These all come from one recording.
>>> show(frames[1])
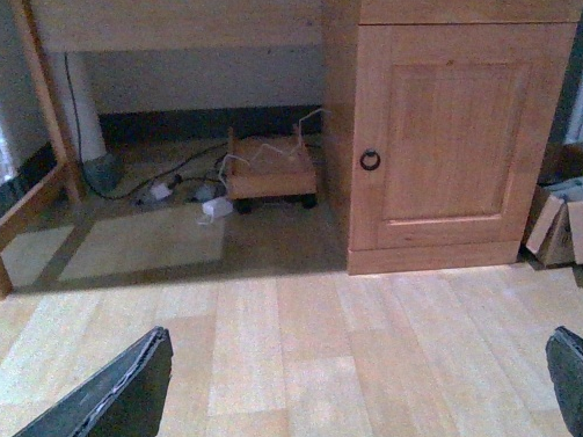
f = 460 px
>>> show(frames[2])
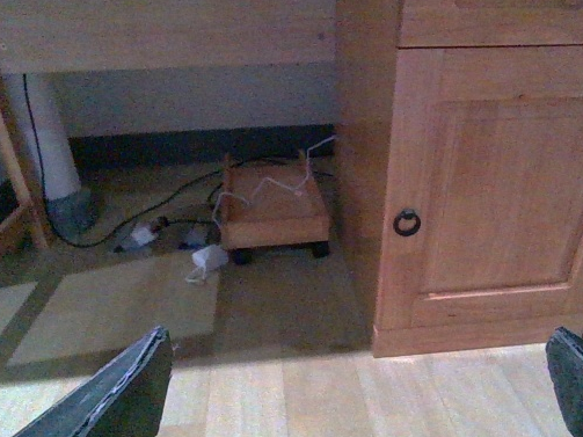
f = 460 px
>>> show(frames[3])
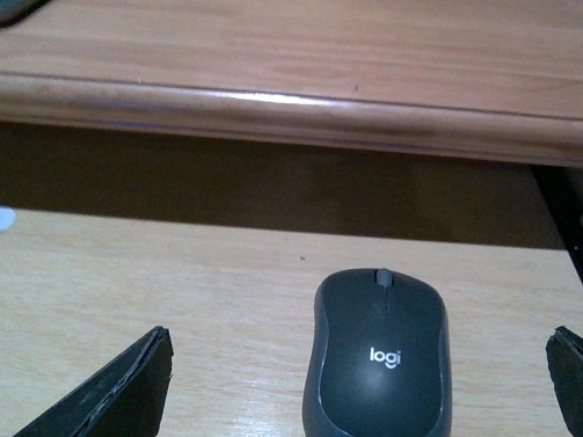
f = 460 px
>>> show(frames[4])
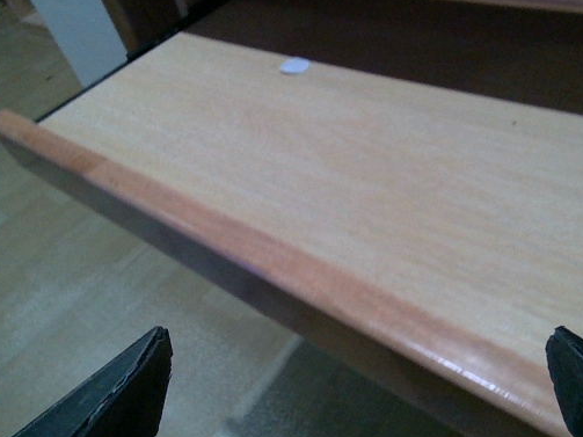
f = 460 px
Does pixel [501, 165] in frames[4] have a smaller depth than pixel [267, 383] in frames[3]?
Nope
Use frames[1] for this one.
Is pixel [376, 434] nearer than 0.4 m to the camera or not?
Nope
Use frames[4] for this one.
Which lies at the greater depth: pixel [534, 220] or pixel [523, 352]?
pixel [534, 220]
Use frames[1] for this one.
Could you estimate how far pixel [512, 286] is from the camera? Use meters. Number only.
0.971
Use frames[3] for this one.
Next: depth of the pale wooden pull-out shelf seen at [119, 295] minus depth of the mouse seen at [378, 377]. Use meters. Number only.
0.067
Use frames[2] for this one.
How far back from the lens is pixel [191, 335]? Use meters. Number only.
0.904
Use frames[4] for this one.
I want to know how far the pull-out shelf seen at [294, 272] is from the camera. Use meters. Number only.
0.191
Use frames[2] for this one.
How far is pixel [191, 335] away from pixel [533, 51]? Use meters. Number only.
0.747
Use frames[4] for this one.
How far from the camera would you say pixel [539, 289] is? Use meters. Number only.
0.185
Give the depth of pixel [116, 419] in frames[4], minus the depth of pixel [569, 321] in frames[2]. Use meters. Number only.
-0.726
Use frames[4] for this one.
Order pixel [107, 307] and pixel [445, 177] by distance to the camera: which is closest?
pixel [445, 177]
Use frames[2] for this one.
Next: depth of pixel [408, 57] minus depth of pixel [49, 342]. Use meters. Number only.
-0.319
